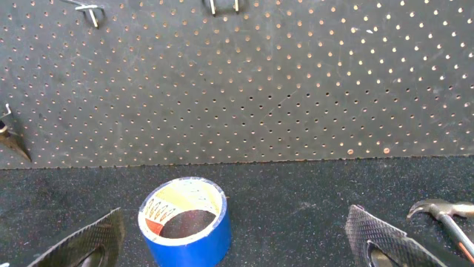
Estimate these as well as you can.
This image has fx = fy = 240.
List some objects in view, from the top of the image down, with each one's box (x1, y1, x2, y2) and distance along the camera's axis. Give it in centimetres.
- blue tape roll: [138, 177, 231, 267]; 22.1 cm
- claw hammer: [407, 199, 474, 263]; 25.3 cm

